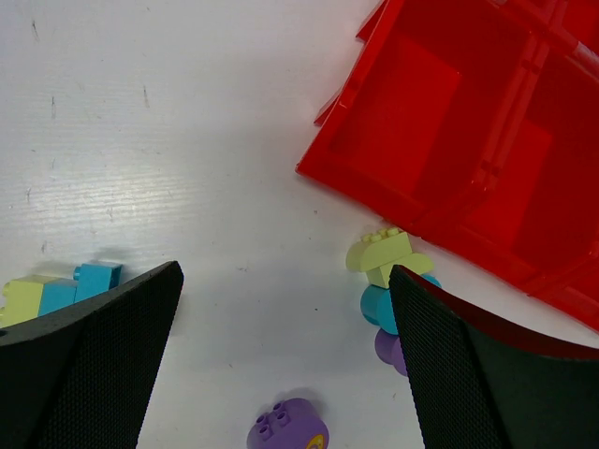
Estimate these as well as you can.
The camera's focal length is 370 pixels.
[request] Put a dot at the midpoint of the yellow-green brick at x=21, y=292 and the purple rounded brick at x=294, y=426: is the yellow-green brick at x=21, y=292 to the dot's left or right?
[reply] left
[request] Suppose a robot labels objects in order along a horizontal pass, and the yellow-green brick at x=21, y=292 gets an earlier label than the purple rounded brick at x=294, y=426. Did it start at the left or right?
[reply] left
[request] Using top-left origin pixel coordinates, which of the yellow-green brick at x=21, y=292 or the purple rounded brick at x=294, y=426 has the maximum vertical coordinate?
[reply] the purple rounded brick
